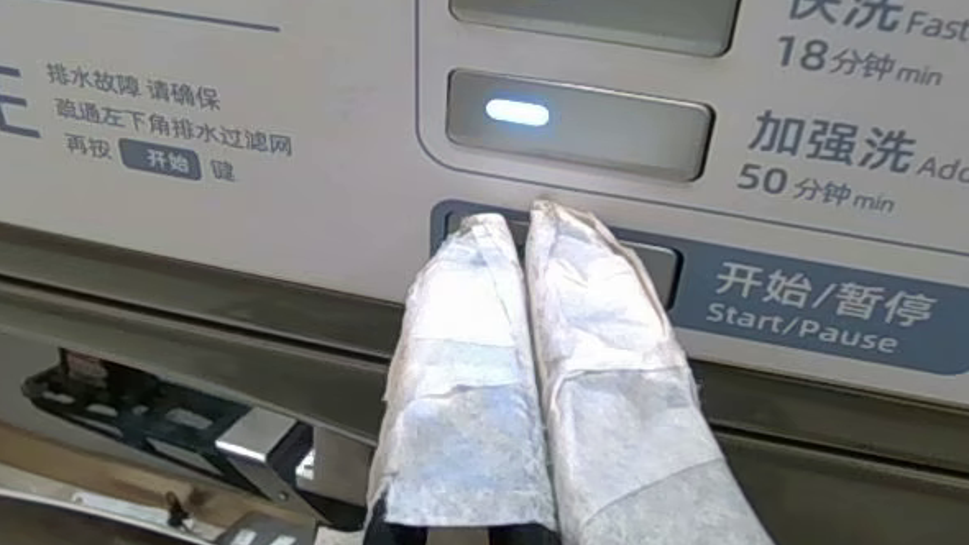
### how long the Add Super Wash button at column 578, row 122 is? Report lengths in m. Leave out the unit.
0.031

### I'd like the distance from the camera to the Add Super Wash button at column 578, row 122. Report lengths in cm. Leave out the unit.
12.8

